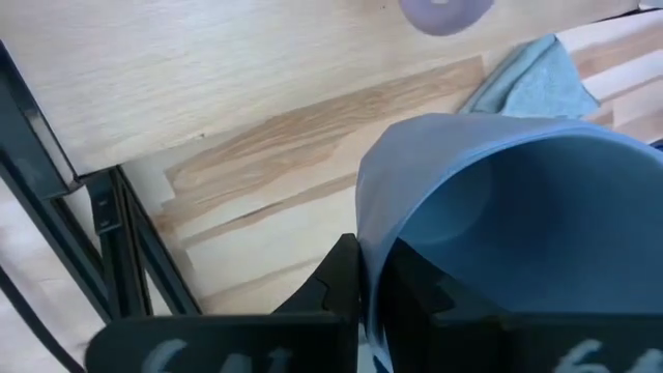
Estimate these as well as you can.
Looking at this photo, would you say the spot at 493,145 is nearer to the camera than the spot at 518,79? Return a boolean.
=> True
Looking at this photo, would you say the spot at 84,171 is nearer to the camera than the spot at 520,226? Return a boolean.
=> False
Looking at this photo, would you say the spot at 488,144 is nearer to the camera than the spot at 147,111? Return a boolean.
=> True
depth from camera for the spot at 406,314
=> Roughly 2.7 in.
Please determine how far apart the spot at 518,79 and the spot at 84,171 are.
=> 17.5 in
